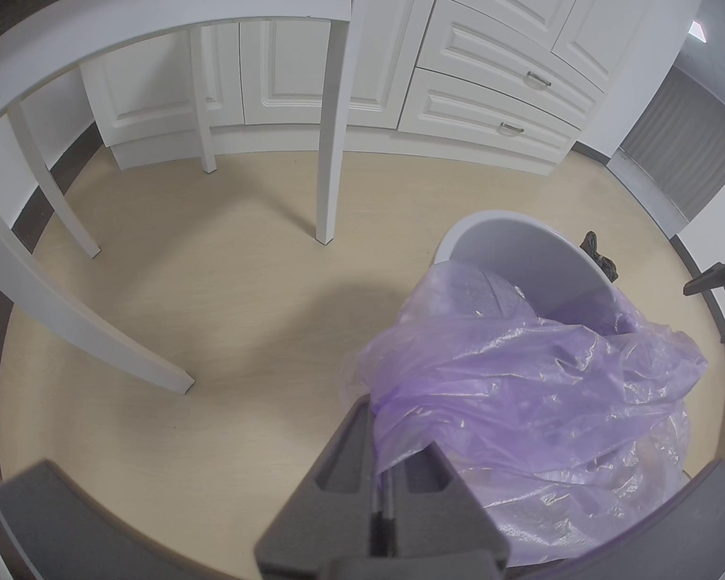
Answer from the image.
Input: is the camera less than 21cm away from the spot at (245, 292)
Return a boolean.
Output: False
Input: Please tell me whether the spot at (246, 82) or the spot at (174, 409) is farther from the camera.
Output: The spot at (246, 82)
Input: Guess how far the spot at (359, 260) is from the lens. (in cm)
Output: 44.7cm
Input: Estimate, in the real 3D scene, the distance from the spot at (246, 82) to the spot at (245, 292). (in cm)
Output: 46.2cm
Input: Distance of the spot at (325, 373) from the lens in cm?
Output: 33.9cm
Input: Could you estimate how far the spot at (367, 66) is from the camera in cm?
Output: 43.1cm
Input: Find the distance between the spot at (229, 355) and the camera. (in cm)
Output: 32.7cm
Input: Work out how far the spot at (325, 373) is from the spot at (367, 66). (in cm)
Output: 63.3cm
